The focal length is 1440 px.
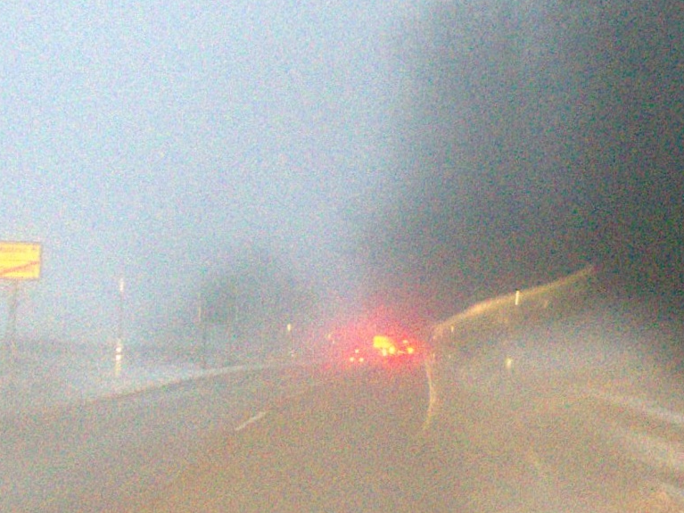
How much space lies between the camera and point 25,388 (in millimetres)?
25886

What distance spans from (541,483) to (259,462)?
308cm

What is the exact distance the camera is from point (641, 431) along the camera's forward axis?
61.9 ft

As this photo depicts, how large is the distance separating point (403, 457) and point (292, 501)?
371cm

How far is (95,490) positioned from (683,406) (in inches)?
791

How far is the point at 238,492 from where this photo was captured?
12014 mm

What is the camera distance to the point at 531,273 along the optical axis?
1317 inches

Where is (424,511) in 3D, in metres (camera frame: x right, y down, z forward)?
(0.64, 1.87, 11.02)

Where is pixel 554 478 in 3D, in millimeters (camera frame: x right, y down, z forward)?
(1982, 1975, 13382)

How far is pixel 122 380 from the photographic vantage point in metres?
32.9

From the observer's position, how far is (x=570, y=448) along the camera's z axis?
1497 centimetres

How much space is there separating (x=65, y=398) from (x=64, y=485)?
41.3 ft

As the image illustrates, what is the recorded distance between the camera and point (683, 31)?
102 feet

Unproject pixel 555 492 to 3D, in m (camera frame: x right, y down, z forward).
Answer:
(1.83, 1.93, 12.30)

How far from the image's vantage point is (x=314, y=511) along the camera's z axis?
11.0m

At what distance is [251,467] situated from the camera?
14.0 meters
